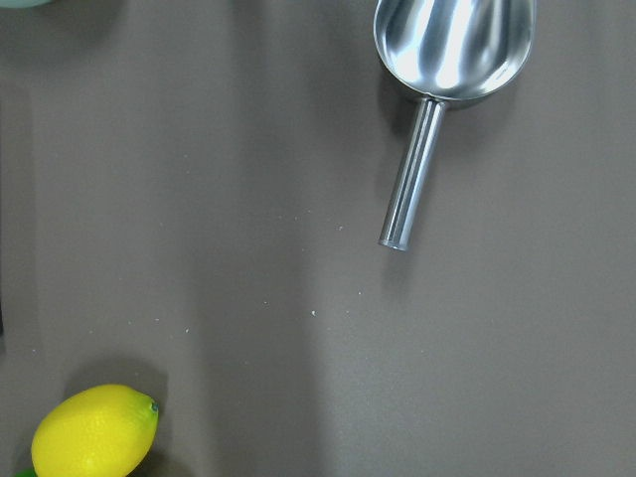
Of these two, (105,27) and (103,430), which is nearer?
(103,430)

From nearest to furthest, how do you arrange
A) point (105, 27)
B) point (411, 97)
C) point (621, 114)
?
1. point (411, 97)
2. point (621, 114)
3. point (105, 27)

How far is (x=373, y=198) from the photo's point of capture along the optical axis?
33.2 cm

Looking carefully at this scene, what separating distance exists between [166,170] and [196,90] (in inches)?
2.48

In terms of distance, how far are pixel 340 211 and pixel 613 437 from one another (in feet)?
0.831

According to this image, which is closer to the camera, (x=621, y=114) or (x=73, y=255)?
(x=621, y=114)

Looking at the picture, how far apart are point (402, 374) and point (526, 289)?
10.7 centimetres

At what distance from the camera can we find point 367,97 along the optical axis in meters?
0.329

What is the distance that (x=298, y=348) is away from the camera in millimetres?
343

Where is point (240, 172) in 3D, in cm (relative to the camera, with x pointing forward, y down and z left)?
(34.0, -4.8, 5.8)

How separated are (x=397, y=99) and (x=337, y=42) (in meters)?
0.060

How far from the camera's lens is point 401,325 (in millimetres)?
335

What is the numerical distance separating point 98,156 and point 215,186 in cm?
9.3

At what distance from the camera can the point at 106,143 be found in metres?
0.348

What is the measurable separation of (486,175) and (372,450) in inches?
8.58

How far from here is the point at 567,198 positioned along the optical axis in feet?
1.050

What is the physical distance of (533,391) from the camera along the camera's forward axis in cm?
32.9

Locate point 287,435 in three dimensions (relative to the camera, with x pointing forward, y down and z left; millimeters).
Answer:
(347, 150, 24)

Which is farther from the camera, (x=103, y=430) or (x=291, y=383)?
(x=291, y=383)

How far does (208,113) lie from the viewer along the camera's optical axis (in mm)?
340

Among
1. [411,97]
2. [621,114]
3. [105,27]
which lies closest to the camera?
[411,97]

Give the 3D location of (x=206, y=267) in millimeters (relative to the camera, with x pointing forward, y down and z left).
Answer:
(346, 23, 85)

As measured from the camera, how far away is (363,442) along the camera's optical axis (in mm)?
342
